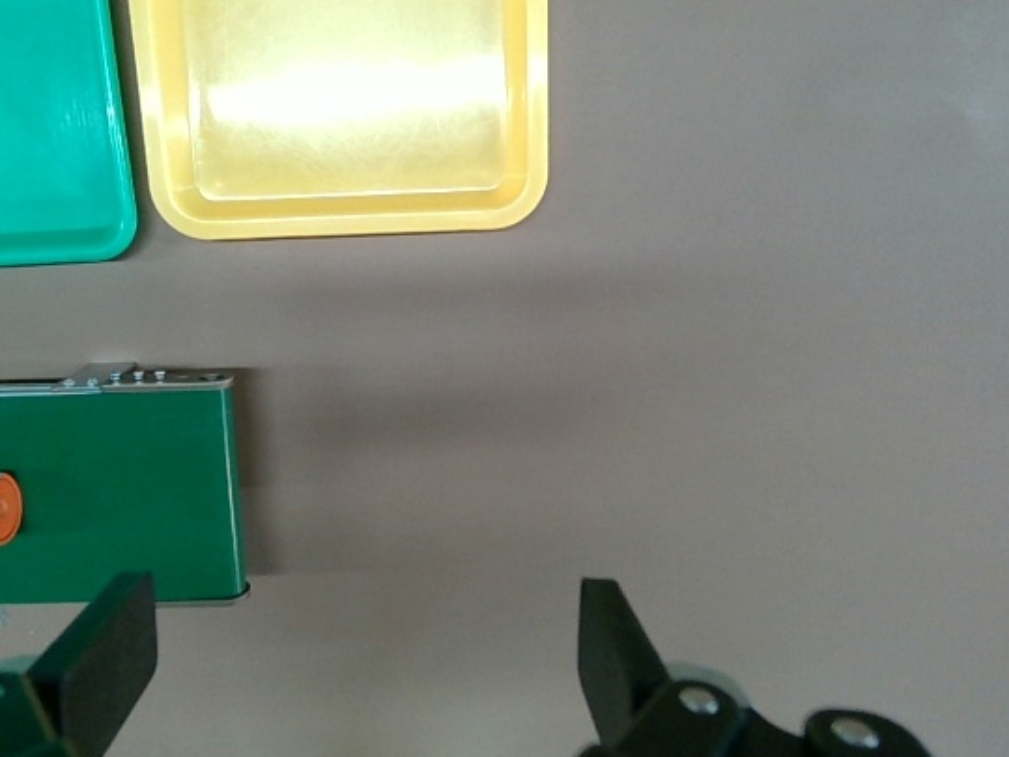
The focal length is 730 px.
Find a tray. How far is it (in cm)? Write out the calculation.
Position in the image: (339, 34)
Edges: (137, 59), (544, 59)
Size in the image = 544 - 137 = 407 px
True size: about 26.5 cm
Depth = focal length * true size / size in the image = 730 * 26.5 / 407 = 47.5 cm
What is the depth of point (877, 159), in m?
0.505
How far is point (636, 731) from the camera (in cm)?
9.9
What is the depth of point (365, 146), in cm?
50.0
